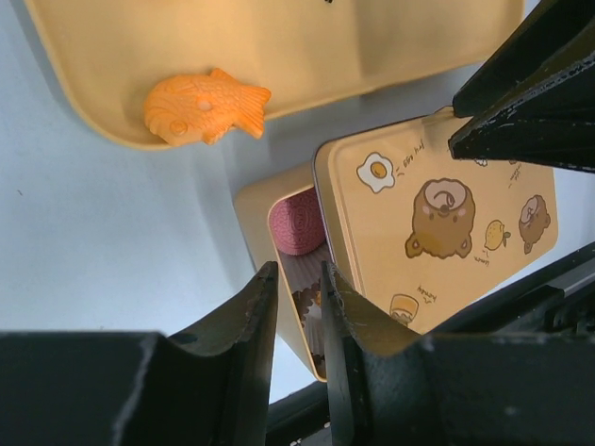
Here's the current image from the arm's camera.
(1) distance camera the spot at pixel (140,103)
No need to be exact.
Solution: Approx. 18 cm
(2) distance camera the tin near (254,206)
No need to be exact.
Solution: Approx. 19 cm
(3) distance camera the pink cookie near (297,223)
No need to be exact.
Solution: Approx. 21 cm
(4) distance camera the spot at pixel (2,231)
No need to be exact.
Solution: Approx. 17 cm
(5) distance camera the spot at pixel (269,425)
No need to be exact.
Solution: Approx. 26 cm
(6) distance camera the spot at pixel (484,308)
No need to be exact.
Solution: Approx. 35 cm
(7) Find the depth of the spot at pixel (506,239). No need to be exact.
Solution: Approx. 23 cm
